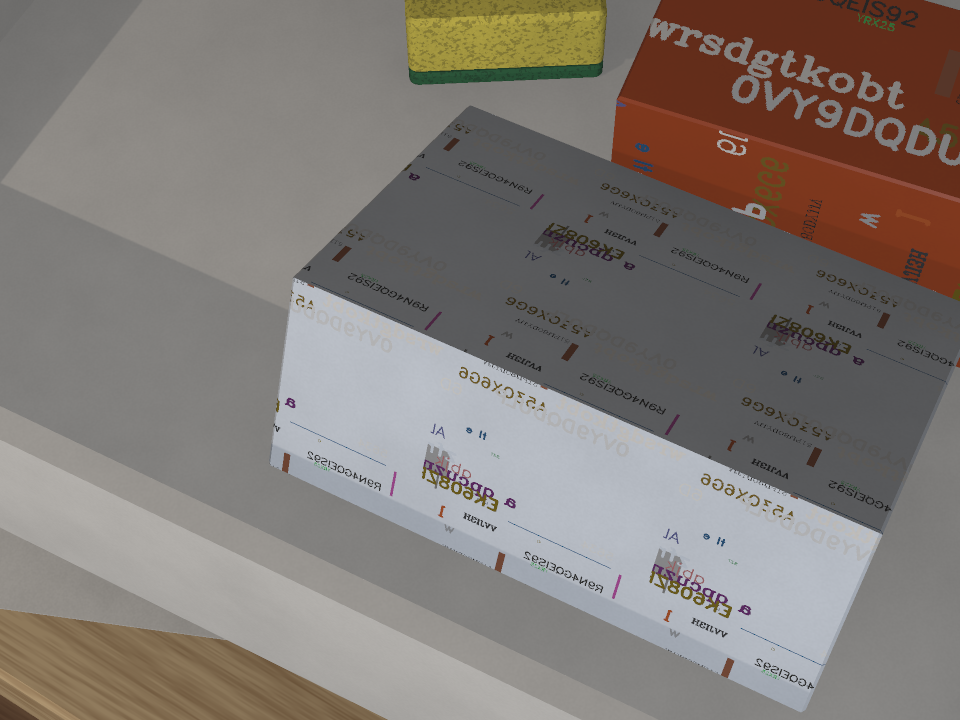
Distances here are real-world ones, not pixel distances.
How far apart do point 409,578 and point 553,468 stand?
8.8 centimetres

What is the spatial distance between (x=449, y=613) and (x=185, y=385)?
111mm

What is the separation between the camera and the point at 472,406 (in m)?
0.453

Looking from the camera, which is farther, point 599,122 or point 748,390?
point 599,122

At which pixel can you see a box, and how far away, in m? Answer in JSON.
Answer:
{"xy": [615, 395], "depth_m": 0.442}

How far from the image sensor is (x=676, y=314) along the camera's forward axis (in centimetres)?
47.2

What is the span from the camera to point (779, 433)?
44.1 centimetres

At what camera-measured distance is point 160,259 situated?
1.900 feet

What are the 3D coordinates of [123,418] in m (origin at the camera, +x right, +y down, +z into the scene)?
(-0.108, 0.018, 0.550)

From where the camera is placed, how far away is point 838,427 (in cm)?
44.7

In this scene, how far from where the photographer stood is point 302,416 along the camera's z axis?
0.481 meters

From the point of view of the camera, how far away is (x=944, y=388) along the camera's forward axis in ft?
1.533

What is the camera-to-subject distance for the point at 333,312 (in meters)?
0.457

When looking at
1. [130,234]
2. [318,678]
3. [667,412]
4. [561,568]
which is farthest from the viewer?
[130,234]

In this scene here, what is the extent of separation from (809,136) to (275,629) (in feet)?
0.652

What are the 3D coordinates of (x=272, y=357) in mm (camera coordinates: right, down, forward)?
(-64, -1, 561)

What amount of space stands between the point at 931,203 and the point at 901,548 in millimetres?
102

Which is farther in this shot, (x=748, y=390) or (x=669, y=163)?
(x=669, y=163)
